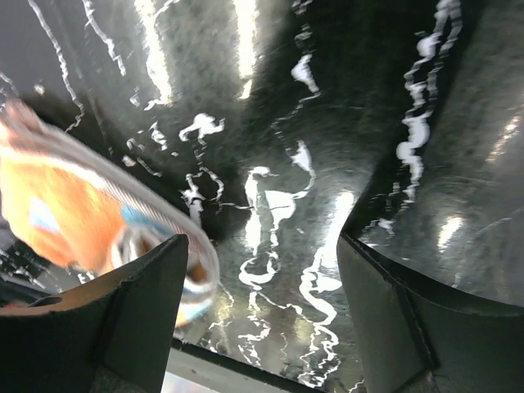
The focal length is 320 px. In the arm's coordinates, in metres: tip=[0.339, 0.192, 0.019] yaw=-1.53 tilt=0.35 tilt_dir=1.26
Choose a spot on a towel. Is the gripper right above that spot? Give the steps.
Towel: pixel (86, 216)
Where the gripper would land: (269, 223)
Offset right in the picture ≈ -0.103 m
Offset up in the picture ≈ -0.013 m (measured in the arm's xy plane; from this camera angle, the point appears above the landing spot)
Picture right, in the arm's axes = (cos(yaw), sin(yaw)) = (cos(-1.53), sin(-1.53)) = (0.041, -0.999)
Picture up, in the arm's axes = (-sin(yaw), cos(yaw)) = (0.999, 0.041)
Move = offset right × picture right + offset up × picture up = -0.103 × (0.041, -0.999) + (-0.013) × (0.999, 0.041) = (-0.017, 0.102) m
Target = tip + move = (0.339, 0.192) + (-0.017, 0.102) = (0.322, 0.294) m
Distance to move = √((-0.017)² + 0.102²) = 0.103 m
Lined up (within 0.02 m)? 0.103 ≥ 0.02, so no
